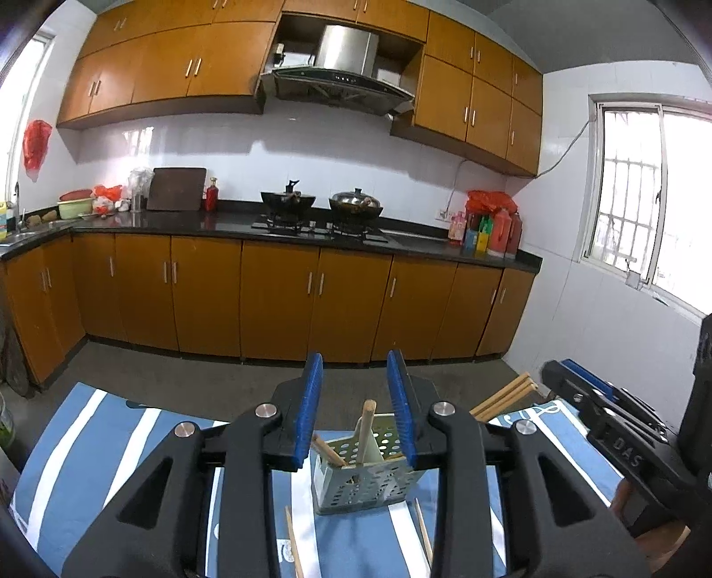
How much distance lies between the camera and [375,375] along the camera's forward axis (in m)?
1.589

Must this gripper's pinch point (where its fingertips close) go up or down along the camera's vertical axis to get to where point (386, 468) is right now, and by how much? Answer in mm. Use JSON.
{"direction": "down", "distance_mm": 151}

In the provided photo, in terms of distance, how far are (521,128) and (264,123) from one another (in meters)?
1.816

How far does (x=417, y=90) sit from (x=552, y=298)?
161.4cm

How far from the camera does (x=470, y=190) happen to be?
1.964 m

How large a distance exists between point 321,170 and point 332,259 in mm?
734

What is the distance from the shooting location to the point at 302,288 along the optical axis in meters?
1.351

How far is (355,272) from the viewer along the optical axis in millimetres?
1387

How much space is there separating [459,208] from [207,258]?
1798mm

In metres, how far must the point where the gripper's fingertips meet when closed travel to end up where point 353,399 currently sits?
1.350

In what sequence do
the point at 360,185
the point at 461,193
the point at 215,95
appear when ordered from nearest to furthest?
the point at 215,95, the point at 360,185, the point at 461,193

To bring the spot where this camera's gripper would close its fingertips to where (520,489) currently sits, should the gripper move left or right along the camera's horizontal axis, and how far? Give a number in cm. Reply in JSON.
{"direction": "right", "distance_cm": 4.5}

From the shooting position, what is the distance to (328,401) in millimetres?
1323

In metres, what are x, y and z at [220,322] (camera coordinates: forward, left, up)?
(1.317, 0.708, -0.178)

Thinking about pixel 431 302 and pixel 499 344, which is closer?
pixel 431 302

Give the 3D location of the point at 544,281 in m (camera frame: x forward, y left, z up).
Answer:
(1.628, -1.354, 0.051)

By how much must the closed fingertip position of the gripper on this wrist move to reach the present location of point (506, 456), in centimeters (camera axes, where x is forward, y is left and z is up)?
(-6.6, -4.7, -1.8)

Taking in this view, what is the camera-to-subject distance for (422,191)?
6.199ft

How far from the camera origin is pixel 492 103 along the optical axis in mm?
1387

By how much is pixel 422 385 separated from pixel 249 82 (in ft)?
5.244

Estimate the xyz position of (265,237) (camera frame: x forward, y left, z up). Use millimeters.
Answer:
(1218, 418, 238)

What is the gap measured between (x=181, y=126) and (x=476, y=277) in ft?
7.160

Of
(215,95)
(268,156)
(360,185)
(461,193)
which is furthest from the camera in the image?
(461,193)

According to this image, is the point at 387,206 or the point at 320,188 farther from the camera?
the point at 387,206

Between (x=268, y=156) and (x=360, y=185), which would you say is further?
(x=360, y=185)

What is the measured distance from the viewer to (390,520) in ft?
0.877

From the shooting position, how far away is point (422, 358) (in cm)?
171.2
